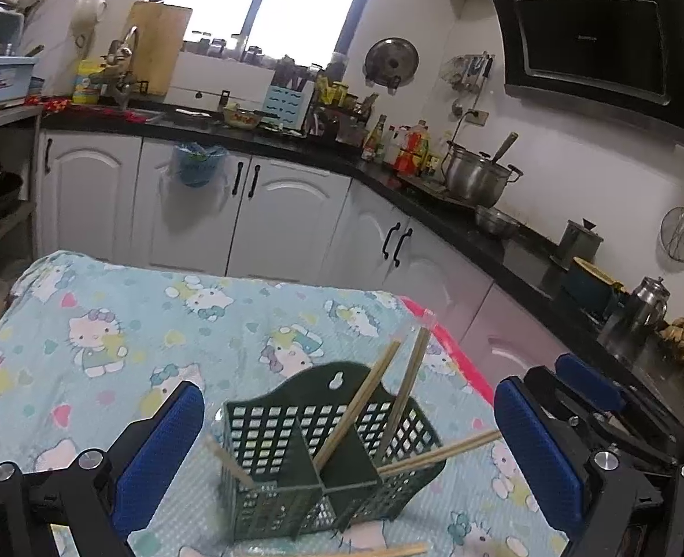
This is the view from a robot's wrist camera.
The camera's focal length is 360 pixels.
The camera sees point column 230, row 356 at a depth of 45.7 centimeters.
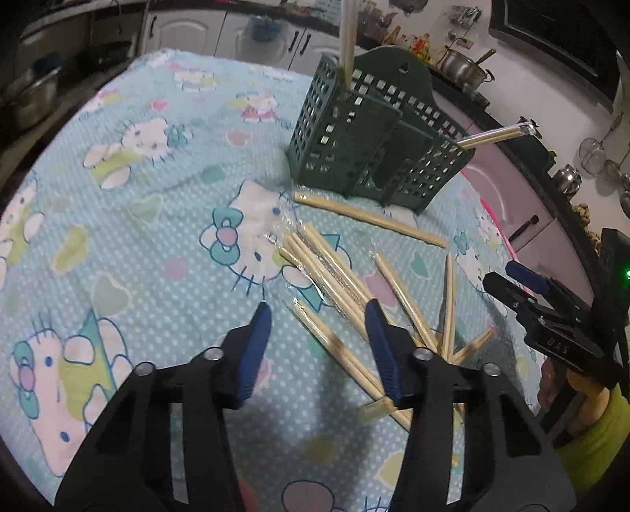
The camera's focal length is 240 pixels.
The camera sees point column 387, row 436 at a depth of 12.1 centimeters.
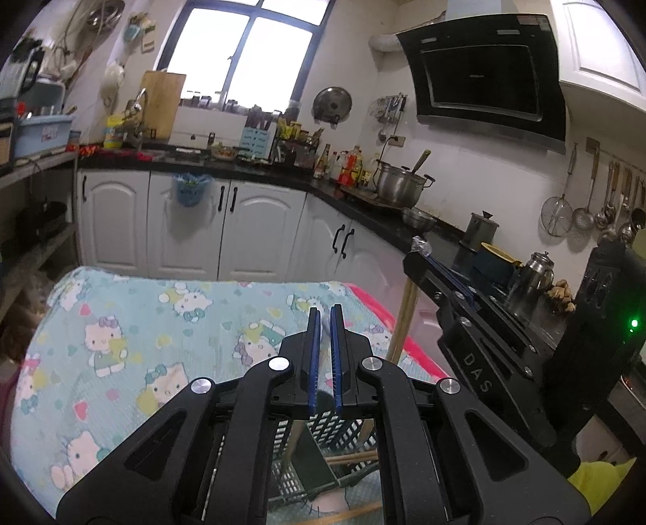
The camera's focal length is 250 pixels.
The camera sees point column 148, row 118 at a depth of 109.5 centimeters.
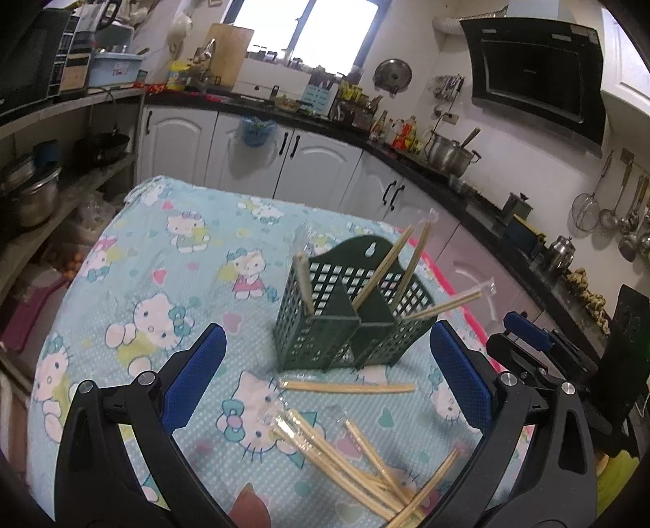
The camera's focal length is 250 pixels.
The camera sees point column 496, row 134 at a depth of 105.4 centimeters.
